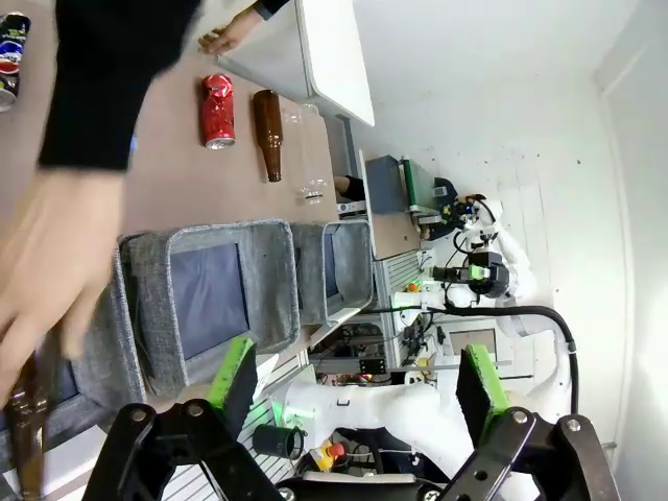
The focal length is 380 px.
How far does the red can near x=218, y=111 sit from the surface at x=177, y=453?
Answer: Around 2.0 feet.
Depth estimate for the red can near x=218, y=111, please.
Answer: Close to 1.9 feet.
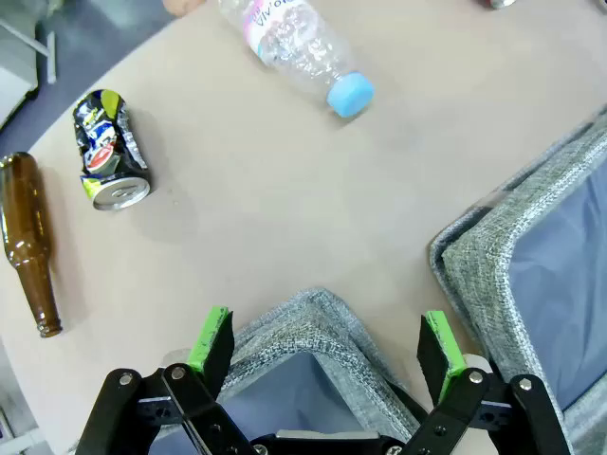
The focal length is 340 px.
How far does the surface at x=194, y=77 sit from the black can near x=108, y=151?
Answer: Around 0.3 feet.
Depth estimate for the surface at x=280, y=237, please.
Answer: Close to 0.8 feet.
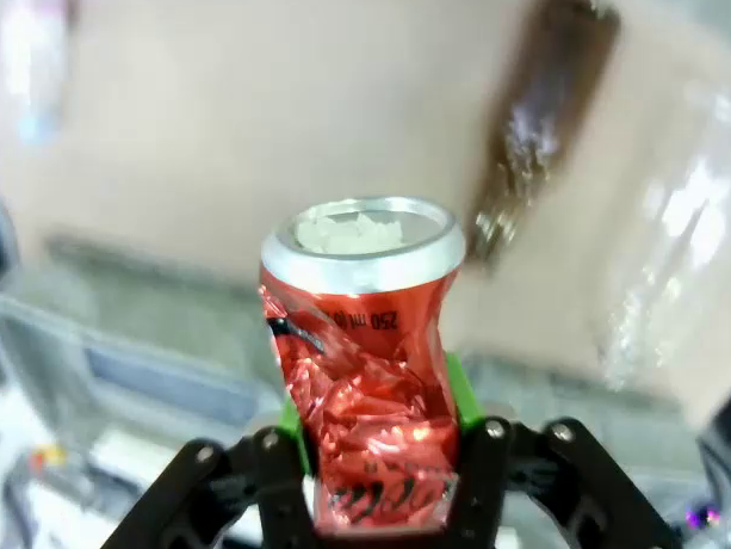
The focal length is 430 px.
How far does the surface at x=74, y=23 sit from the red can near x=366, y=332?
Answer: Around 1.1 feet.
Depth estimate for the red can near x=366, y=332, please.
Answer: Close to 0.3 feet.
